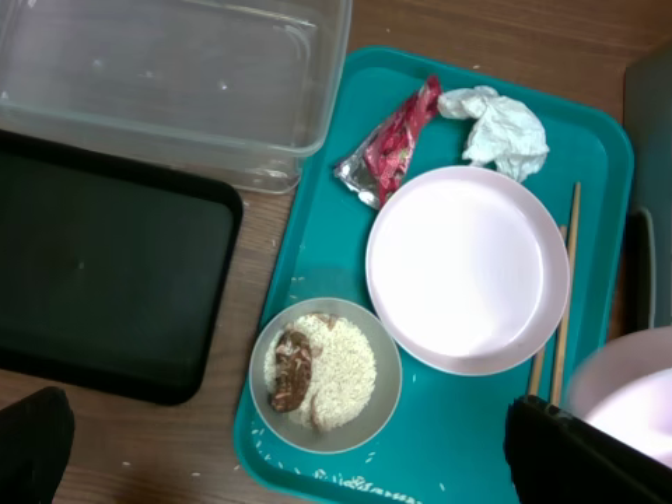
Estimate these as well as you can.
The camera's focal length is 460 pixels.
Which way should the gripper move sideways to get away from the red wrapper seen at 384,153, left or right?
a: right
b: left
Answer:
b
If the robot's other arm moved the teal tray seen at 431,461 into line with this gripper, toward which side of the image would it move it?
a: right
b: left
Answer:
b
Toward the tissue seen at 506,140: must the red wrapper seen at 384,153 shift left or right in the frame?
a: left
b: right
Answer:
b
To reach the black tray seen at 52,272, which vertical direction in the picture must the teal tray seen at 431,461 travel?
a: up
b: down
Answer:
a
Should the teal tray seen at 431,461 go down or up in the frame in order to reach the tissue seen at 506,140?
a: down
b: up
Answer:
b
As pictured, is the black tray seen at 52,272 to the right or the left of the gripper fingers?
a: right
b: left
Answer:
b
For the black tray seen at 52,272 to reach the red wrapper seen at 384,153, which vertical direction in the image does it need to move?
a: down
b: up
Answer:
b
